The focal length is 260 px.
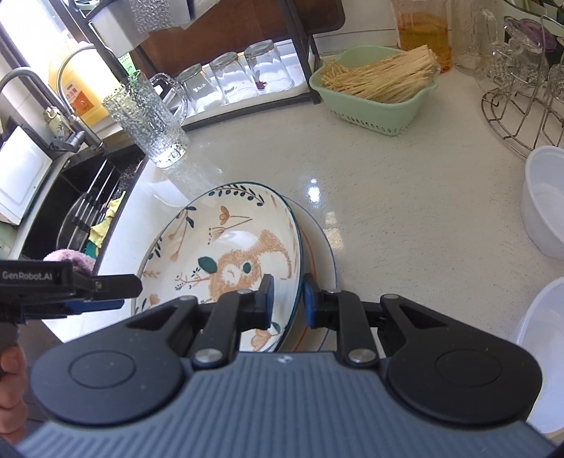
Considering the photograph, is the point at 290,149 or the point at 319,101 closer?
the point at 290,149

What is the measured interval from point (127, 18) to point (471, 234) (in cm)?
51.3

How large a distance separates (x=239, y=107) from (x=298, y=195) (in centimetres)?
21.0

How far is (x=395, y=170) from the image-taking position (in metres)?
0.257

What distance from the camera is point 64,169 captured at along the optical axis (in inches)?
28.35

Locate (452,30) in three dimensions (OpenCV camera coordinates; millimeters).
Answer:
(266, -296, 268)

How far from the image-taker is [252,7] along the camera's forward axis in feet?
1.019

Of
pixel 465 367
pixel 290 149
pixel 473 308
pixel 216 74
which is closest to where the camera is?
pixel 465 367

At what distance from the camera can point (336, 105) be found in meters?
0.285

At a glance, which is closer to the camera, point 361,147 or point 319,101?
point 361,147

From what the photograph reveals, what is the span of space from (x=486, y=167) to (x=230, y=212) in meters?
0.272

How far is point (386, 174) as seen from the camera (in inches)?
10.13

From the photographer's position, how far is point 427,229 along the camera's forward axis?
0.697ft

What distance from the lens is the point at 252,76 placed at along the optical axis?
386 mm

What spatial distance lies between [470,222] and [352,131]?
177mm

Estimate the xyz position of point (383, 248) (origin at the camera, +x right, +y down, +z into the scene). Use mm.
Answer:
(86, 29, 217)

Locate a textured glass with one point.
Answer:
(148, 123)

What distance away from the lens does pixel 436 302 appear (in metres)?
0.178

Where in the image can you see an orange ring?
(313, 264)
